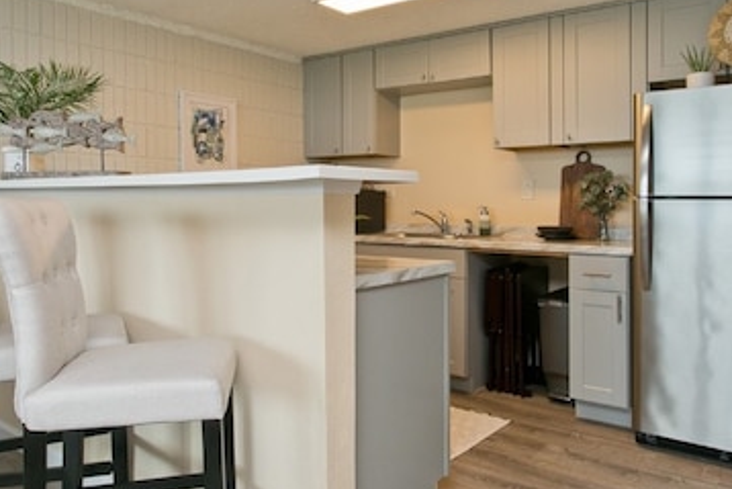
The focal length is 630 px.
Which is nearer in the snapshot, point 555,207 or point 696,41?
point 696,41

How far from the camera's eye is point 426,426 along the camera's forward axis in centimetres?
223

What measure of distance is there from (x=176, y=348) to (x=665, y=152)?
225 centimetres

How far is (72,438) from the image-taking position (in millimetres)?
1815

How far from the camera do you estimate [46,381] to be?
1.49m

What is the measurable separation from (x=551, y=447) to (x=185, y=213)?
1987 millimetres

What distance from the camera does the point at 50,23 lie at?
3391 mm

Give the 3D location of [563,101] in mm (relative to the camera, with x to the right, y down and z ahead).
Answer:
(1194, -867, 3713)

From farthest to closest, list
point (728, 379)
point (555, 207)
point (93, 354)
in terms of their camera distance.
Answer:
1. point (555, 207)
2. point (728, 379)
3. point (93, 354)

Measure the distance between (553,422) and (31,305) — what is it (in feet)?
8.53

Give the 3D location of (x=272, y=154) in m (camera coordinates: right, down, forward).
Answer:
(-0.70, -0.69, 4.77)

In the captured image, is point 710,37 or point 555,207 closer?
point 710,37

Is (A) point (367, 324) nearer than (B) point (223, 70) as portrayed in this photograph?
Yes

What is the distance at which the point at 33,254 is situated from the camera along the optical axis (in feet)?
5.01

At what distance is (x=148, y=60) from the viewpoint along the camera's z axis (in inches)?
153

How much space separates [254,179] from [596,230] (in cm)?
285

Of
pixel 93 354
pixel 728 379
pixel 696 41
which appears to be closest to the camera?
pixel 93 354

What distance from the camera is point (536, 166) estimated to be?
4197mm

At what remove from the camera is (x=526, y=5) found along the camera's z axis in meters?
3.53

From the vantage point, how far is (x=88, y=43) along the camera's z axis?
3578 millimetres

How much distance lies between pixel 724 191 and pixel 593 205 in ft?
3.61

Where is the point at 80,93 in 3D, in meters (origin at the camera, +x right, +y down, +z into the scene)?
(-1.19, -0.64, 2.67)

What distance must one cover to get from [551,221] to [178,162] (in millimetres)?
2469
